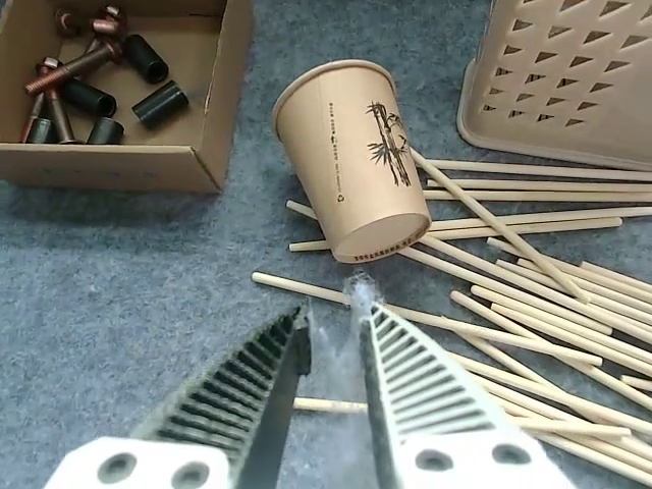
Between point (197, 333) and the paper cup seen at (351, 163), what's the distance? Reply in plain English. The vector from point (197, 333) to the paper cup seen at (351, 163) has a length of 136 millimeters.
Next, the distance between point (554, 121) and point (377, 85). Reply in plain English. Straight-line distance, point (554, 121) to point (377, 85): 104 millimeters.
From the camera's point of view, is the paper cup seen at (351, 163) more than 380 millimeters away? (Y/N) N
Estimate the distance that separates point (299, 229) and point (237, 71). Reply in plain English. Straight-line distance, point (299, 229) to point (237, 71): 120 millimeters.
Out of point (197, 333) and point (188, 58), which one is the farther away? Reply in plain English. Between point (197, 333) and point (188, 58), the greater distance from the camera belongs to point (188, 58).
